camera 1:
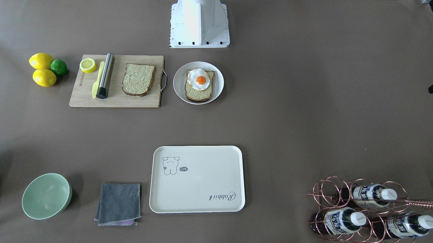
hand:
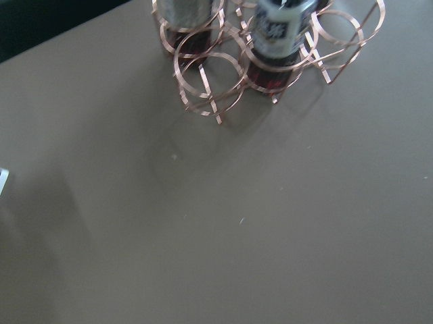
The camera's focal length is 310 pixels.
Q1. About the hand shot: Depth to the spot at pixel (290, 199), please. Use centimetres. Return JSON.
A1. {"result_cm": 39.0}

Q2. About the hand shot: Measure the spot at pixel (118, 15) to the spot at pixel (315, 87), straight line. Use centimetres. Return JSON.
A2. {"result_cm": 30.5}

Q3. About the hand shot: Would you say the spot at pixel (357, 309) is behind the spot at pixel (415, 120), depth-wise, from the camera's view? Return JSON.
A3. {"result": false}

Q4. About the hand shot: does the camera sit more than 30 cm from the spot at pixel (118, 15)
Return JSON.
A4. {"result": true}

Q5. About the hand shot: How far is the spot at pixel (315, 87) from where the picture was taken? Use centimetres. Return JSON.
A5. {"result_cm": 42.8}

